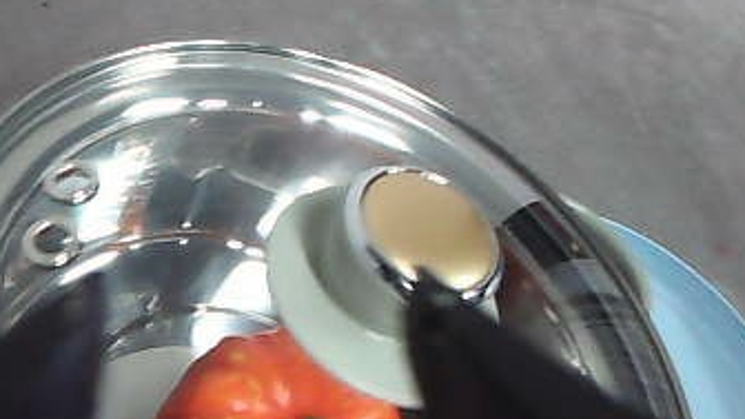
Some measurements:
**Suppose you drive the end effector forward by 40 cm. Would you still come up short of the lid seen at (200,167)? Reply YES or NO.**
NO

**Sideways adjustment for the lid seen at (200,167) (centimetres)? Round it. Leave out the unit. Use signs: + is right.**
-2

